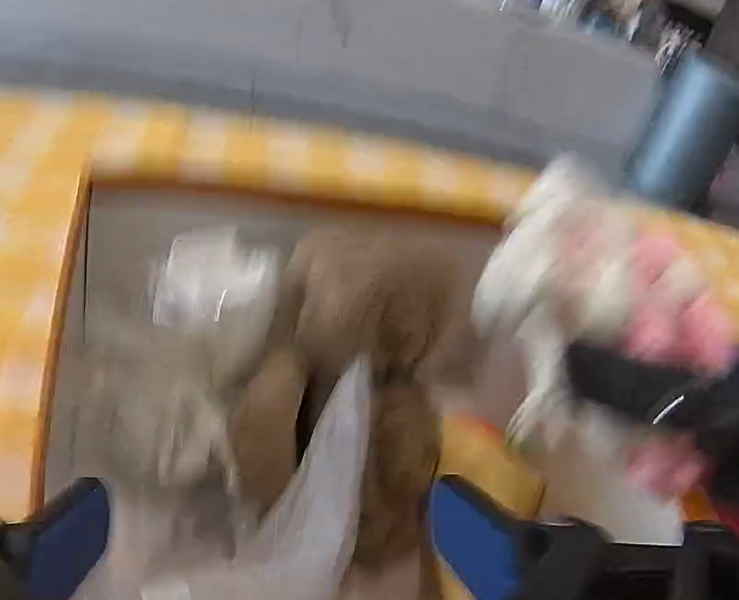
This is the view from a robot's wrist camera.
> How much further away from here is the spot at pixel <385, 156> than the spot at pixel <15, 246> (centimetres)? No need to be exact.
20
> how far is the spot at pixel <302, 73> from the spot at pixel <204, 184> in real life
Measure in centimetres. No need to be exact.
148
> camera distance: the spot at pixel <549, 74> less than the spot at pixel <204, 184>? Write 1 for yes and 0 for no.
0
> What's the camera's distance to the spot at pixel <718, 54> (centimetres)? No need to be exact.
201
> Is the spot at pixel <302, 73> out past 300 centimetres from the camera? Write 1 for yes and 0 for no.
0
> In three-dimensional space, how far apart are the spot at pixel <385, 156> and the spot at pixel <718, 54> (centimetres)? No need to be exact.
200
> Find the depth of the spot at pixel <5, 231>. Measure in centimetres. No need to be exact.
36
